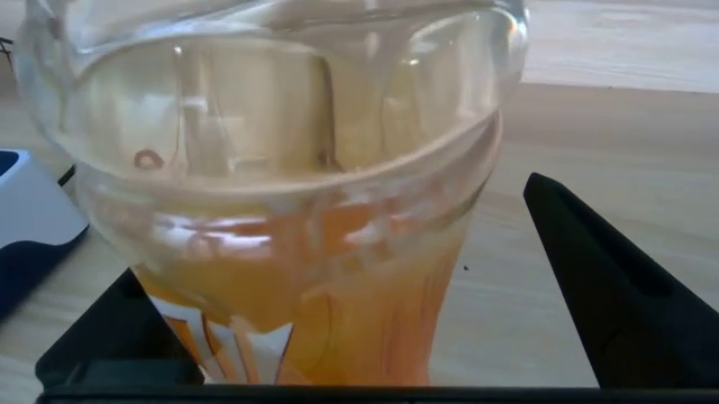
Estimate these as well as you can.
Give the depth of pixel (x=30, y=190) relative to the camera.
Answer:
21 cm.
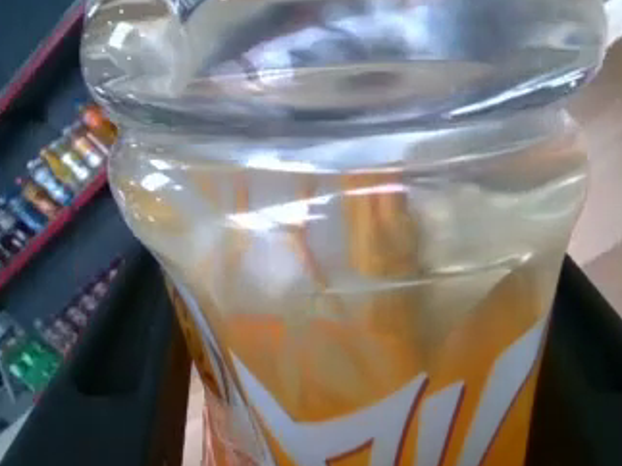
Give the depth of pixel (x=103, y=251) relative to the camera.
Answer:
200 cm.
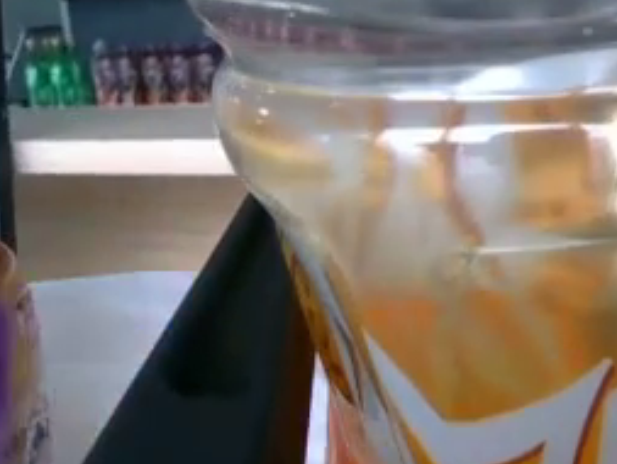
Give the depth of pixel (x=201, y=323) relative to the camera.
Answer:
9 cm.
